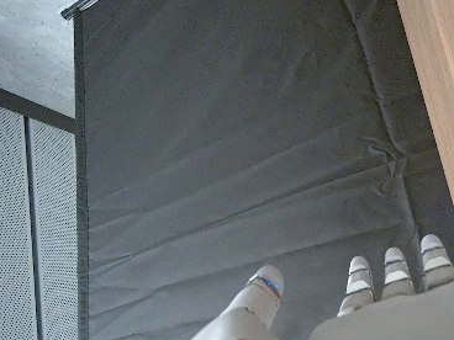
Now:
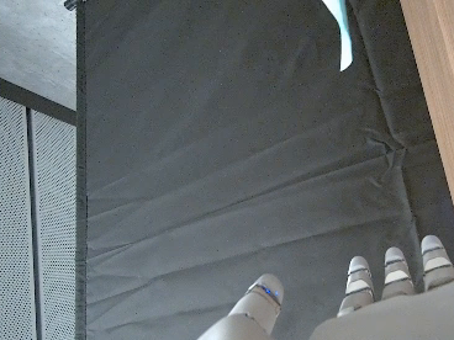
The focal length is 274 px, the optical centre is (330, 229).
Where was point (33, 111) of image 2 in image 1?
[32, 120]
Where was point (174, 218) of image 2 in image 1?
[176, 229]
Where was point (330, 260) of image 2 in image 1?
[331, 270]
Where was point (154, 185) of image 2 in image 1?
[156, 195]
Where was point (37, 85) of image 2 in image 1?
[35, 94]
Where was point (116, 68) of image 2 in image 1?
[115, 78]
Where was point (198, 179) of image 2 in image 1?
[199, 189]
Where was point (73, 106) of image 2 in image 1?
[72, 114]
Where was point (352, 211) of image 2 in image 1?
[354, 220]
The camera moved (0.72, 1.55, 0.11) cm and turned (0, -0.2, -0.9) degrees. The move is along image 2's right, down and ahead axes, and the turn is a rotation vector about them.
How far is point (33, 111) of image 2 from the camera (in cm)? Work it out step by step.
Match in image 1: (32, 120)
Lens distortion: small, but non-square pixels can throw off triangulation
Depth ≈ 119.2 cm
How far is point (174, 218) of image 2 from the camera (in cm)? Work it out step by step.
Match in image 1: (176, 229)
Lens distortion: small
With the camera's turn undone = (176, 229) rotated by (0, 0.2, 0.9) degrees = (177, 227)
Parallax in y = 227 - 218 = 9 px, too small to triangulate
Depth ≈ 60.6 cm
